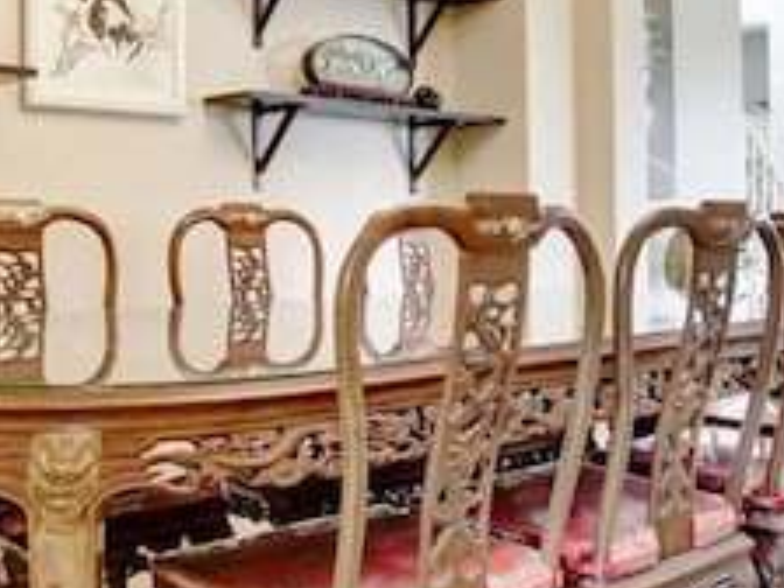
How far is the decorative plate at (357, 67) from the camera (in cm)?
365.6
